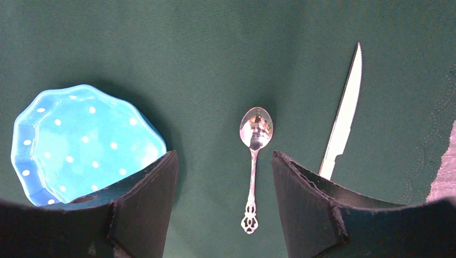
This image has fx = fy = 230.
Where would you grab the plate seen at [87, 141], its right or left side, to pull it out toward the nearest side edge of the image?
left
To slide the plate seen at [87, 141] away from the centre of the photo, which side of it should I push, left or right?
right
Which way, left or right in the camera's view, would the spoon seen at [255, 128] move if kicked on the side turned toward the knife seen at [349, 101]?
left
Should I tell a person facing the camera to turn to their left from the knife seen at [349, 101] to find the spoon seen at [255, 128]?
no
